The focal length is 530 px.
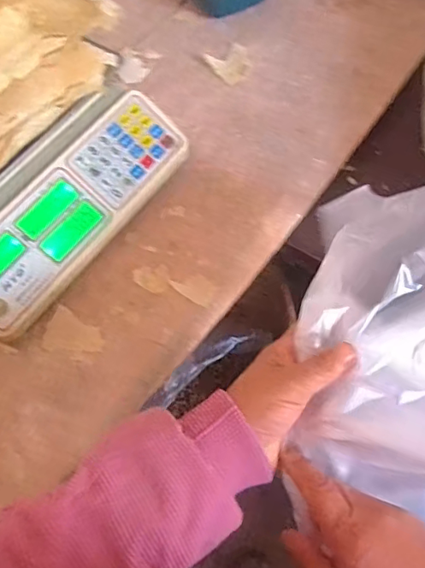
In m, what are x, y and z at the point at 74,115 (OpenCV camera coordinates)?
(-0.157, -0.193, 0.599)

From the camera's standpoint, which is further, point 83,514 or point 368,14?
point 368,14

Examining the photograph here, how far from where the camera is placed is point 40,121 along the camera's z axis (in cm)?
54.9

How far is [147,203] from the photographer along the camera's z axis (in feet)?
2.083

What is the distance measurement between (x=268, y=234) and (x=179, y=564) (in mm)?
373

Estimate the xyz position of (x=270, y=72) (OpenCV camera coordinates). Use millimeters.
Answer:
(82, -300, 732)

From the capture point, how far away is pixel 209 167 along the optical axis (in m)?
0.661

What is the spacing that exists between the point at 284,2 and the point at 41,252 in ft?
1.784

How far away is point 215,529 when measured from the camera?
334mm

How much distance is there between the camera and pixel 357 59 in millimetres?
732

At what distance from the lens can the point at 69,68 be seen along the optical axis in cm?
53.7

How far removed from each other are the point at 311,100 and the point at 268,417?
49.9 cm

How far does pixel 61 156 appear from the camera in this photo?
1.916 feet

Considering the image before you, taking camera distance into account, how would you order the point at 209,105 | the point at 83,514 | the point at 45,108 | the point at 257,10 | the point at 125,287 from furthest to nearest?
the point at 257,10
the point at 209,105
the point at 125,287
the point at 45,108
the point at 83,514

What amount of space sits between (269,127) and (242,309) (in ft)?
0.861

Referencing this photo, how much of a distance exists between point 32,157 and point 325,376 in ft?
1.306

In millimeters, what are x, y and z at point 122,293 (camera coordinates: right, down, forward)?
(-100, 10, 597)

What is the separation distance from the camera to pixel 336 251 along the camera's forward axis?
41.2 cm

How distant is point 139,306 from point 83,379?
96 mm

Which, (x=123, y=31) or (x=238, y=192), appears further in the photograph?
(x=123, y=31)

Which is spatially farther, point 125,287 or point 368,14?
point 368,14

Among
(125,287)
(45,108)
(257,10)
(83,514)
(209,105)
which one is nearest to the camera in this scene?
(83,514)

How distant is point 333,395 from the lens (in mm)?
357
